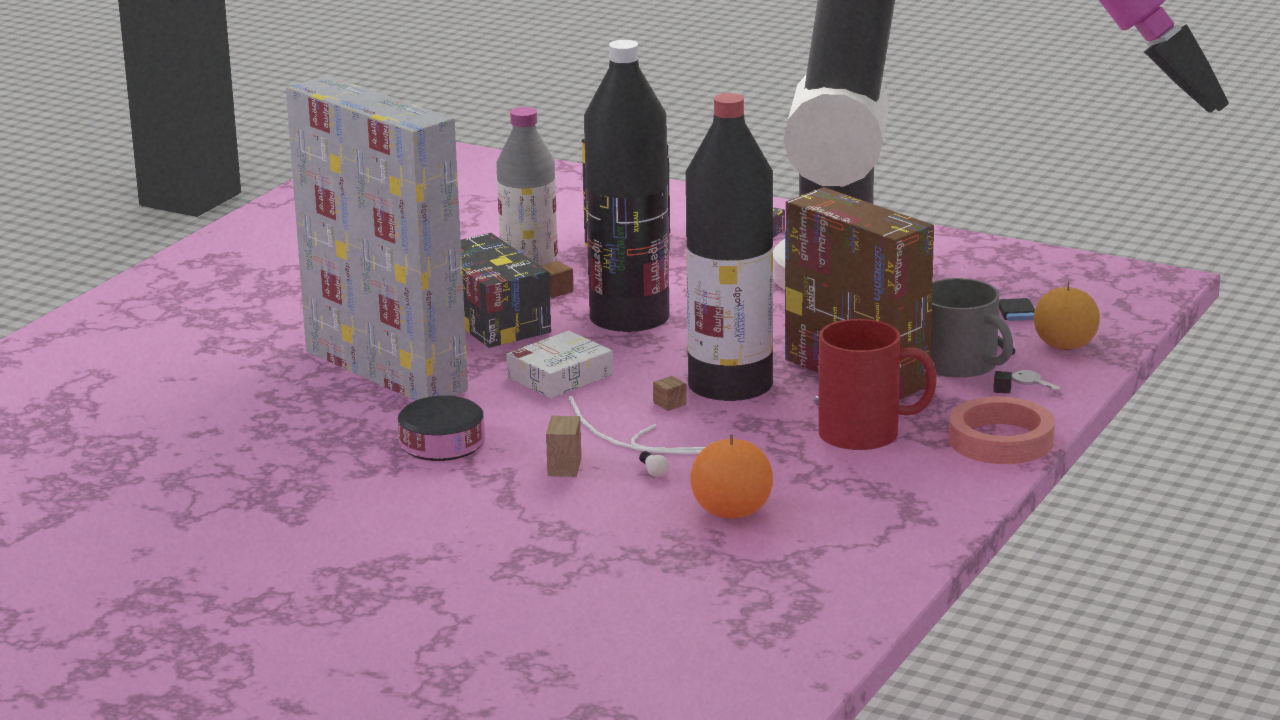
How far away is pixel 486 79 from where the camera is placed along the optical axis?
628.4 cm

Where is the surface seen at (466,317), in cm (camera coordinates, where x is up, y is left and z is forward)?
(4.6, 18.8, 292.5)

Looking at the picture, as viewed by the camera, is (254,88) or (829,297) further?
(254,88)

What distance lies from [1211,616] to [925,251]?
145.7cm

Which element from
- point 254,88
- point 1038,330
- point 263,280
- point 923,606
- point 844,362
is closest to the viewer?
point 923,606

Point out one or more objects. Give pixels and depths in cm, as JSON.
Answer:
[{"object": "box", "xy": [503, 292], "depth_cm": 287.7}]

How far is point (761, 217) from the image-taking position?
2693 mm

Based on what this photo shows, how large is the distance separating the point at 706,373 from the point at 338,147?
0.438 meters

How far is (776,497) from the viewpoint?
2566 mm

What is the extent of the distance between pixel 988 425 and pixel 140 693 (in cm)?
90.7

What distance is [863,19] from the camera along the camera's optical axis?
2878 mm

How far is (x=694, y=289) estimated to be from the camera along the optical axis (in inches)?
107.56

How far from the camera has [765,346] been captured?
108.53 inches

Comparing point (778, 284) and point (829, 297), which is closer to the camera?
point (829, 297)

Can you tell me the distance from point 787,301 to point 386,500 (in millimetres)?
505

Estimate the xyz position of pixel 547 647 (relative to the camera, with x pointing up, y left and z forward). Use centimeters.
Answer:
(-24.7, 7.9, 232.1)

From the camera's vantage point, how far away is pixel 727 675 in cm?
227.3

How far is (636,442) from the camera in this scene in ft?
8.791
